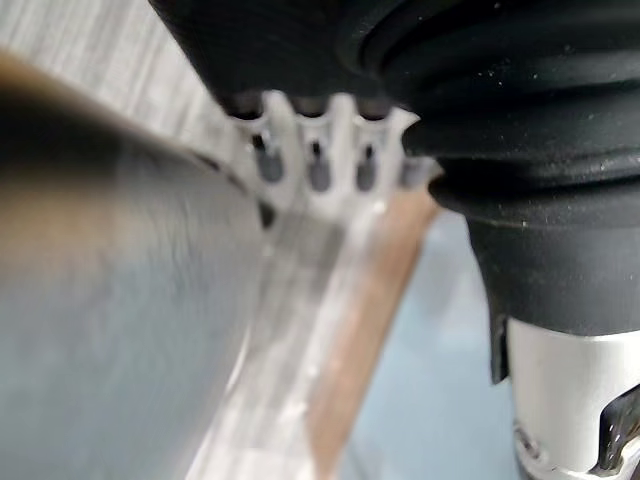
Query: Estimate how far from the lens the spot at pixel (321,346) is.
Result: 60.6 cm
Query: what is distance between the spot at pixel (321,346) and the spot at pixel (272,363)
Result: 10.0 cm
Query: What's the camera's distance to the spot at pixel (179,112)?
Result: 49.9 cm
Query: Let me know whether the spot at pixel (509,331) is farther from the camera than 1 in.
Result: Yes
